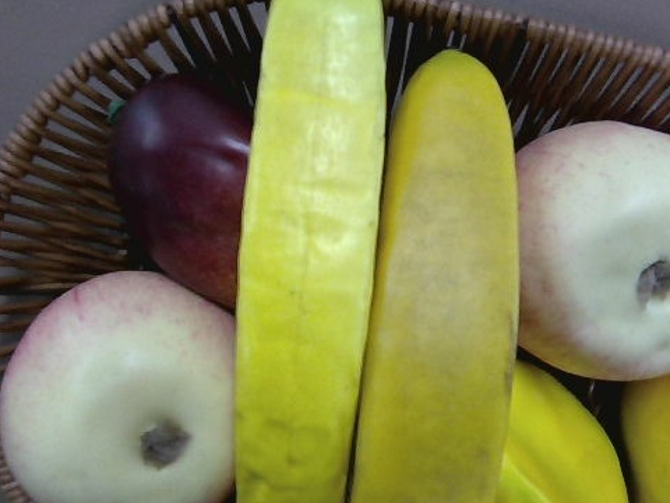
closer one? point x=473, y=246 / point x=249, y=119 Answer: Point x=473, y=246
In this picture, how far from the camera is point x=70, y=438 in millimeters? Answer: About 173 mm
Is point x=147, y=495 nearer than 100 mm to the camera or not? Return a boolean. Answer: False
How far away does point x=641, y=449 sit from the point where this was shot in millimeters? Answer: About 205 mm
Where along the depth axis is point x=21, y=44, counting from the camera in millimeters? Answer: About 245 mm
